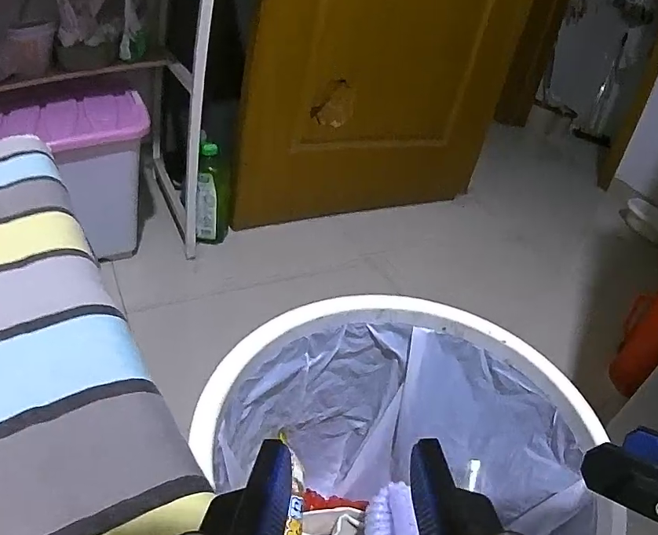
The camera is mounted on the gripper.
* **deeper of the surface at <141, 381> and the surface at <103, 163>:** the surface at <103, 163>
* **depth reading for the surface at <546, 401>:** 28.8 cm
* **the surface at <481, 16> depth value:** 114.6 cm
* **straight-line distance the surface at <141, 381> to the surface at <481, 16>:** 130.4 cm
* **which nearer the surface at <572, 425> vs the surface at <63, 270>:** the surface at <63, 270>
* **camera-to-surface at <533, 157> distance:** 223.7 cm
